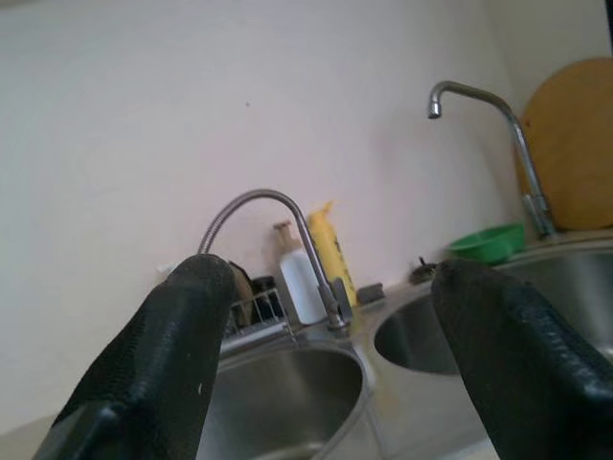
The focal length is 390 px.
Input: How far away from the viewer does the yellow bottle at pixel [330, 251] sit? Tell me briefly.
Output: About 71.6 centimeters from the camera.
